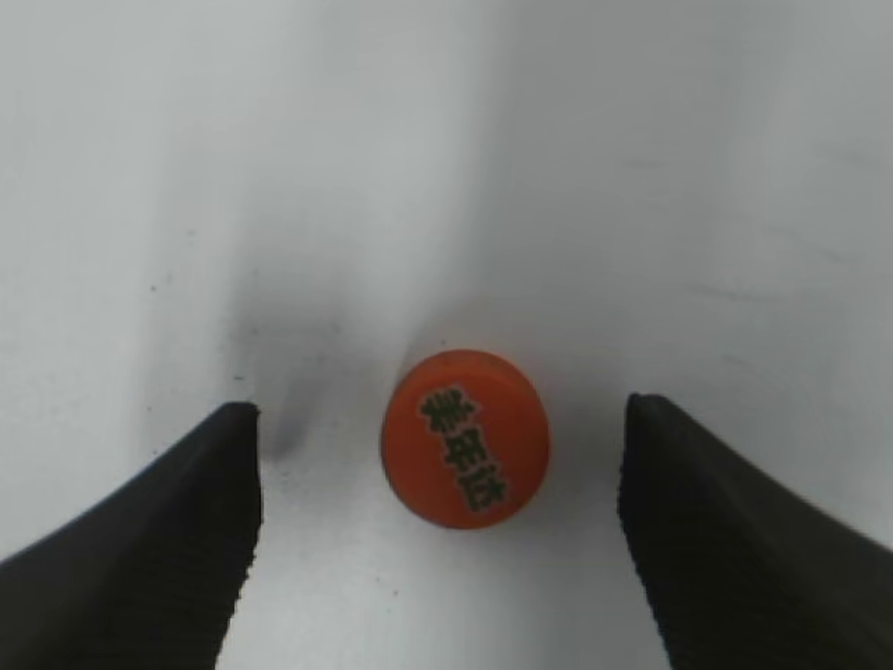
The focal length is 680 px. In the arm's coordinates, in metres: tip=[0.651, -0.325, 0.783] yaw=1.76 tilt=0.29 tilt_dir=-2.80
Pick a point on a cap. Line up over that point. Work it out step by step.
Cap: at (468, 437)
Going straight down, the gripper lands at: (443, 453)
Gap right in the picture ≈ 0.004 m
Gap up in the picture ≈ 0.006 m
Picture right, in the arm's axes = (cos(yaw), sin(yaw)) = (cos(1.76), sin(1.76)) = (-0.188, 0.982)
Picture up, in the arm's axes = (-sin(yaw), cos(yaw)) = (-0.982, -0.188)
Move = gap right * picture right + gap up * picture up = 0.004 * (-0.188, 0.982) + 0.006 * (-0.982, -0.188) = (-0.007, 0.003) m
Goal = tip + move = (0.651, -0.325) + (-0.007, 0.003) = (0.644, -0.322) m
Distance to move = sqrt((-0.007)^2 + 0.003^2) = 0.008 m
Lined up before the move (within 0.02 m)? 0.008 < 0.02, so yes
